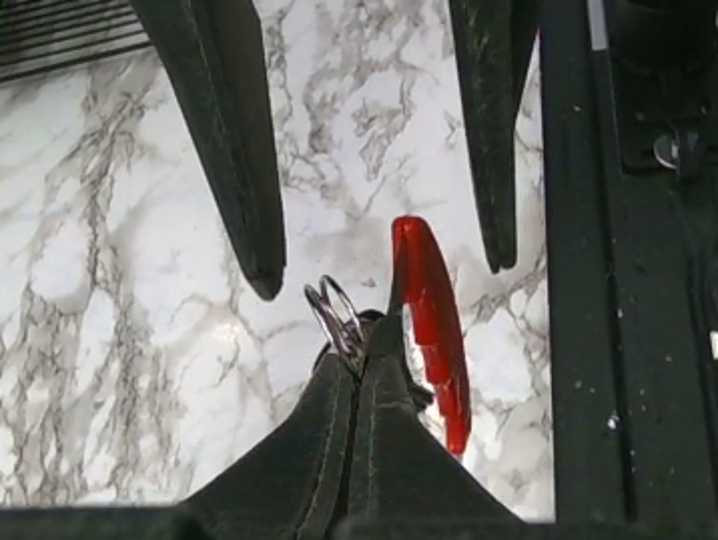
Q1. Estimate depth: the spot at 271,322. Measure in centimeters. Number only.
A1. 49.3

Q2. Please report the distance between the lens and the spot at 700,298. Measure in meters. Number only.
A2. 0.433

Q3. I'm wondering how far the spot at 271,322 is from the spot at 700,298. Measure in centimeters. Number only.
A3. 25.4

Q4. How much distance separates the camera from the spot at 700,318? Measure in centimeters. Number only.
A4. 42.8

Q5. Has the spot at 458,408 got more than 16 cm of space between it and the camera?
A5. yes

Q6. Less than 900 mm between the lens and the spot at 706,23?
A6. yes

